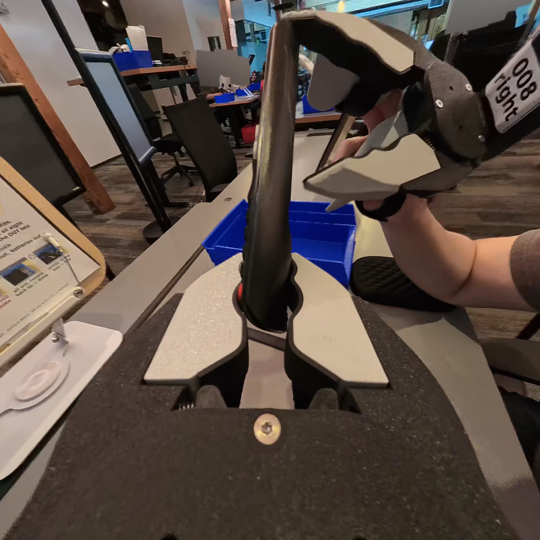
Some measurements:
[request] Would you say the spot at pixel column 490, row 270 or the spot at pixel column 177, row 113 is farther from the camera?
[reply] Comparing the spot at pixel column 177, row 113 and the spot at pixel column 490, row 270, the more distant object is the spot at pixel column 177, row 113.
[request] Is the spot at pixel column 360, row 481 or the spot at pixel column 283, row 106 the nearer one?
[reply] Of the spot at pixel column 360, row 481 and the spot at pixel column 283, row 106, the shallower in depth is the spot at pixel column 360, row 481.
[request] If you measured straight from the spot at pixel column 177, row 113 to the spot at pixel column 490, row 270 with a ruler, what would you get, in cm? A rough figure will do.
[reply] The 3D distance between the spot at pixel column 177, row 113 and the spot at pixel column 490, row 270 comes to 141 cm.
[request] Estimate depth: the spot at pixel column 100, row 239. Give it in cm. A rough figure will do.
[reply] The photo places the spot at pixel column 100, row 239 at a depth of 224 cm.
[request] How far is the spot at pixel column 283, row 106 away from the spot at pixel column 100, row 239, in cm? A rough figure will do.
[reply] The spot at pixel column 283, row 106 and the spot at pixel column 100, row 239 sit about 272 cm from each other.
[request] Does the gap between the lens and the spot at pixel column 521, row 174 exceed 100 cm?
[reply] yes
